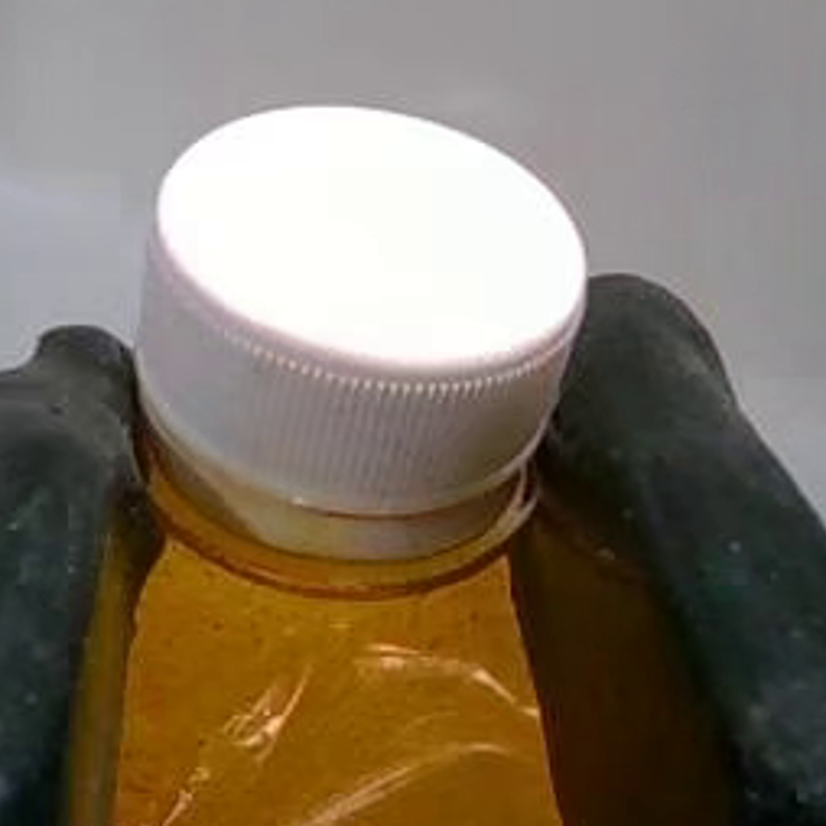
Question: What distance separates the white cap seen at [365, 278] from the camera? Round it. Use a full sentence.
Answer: From the viewpoint of this photo, the white cap seen at [365, 278] is 8 centimetres away.

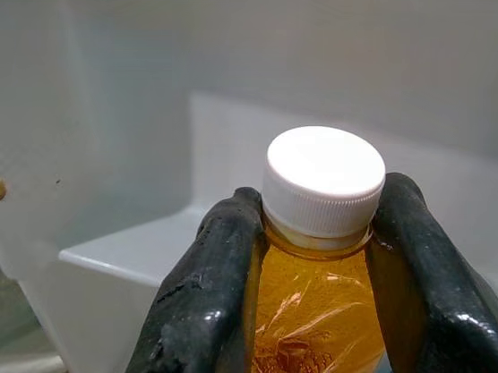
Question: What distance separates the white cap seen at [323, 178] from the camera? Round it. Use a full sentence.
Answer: From the viewpoint of this photo, the white cap seen at [323, 178] is 8 centimetres away.

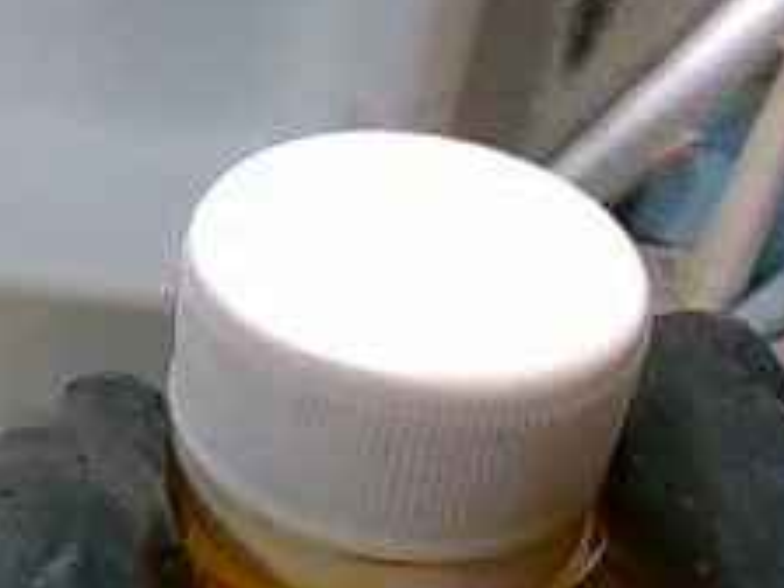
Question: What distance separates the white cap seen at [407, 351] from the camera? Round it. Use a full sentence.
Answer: From the viewpoint of this photo, the white cap seen at [407, 351] is 7 centimetres away.

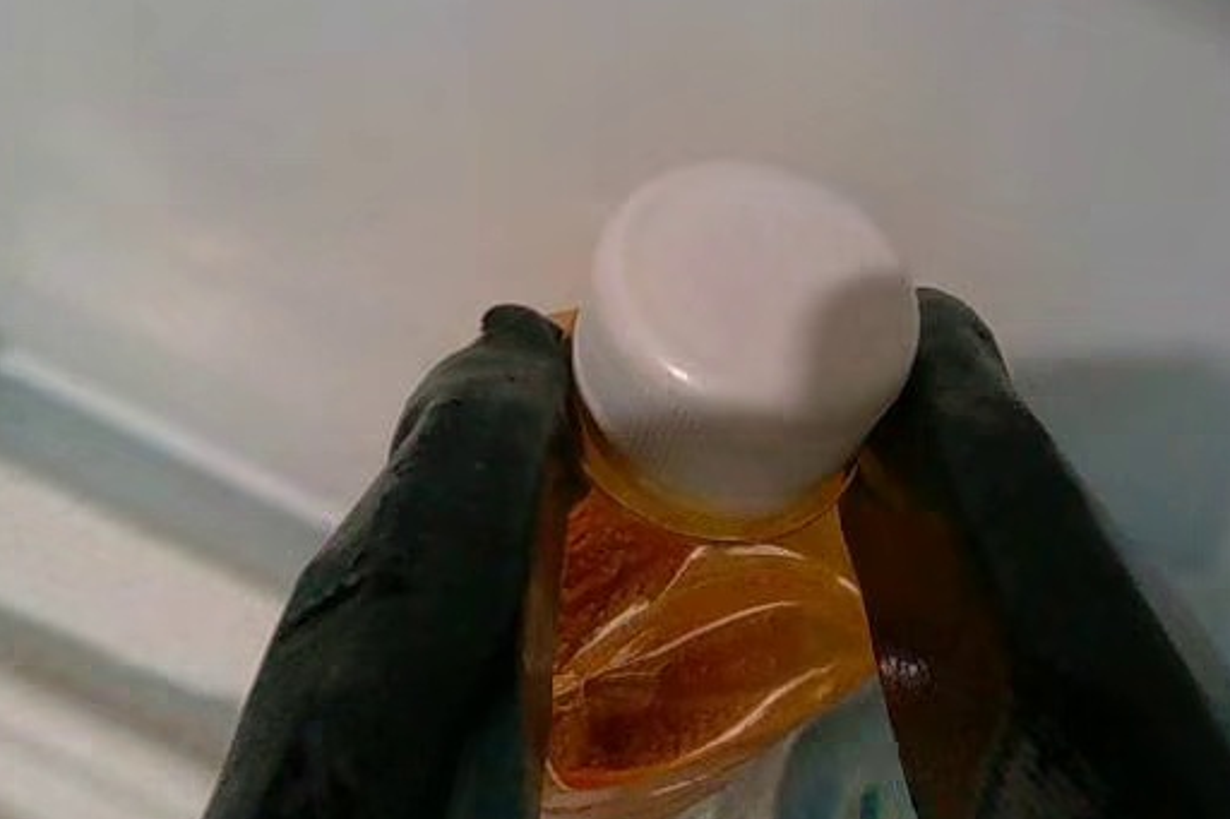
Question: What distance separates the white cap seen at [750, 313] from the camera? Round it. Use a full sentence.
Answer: From the viewpoint of this photo, the white cap seen at [750, 313] is 8 centimetres away.

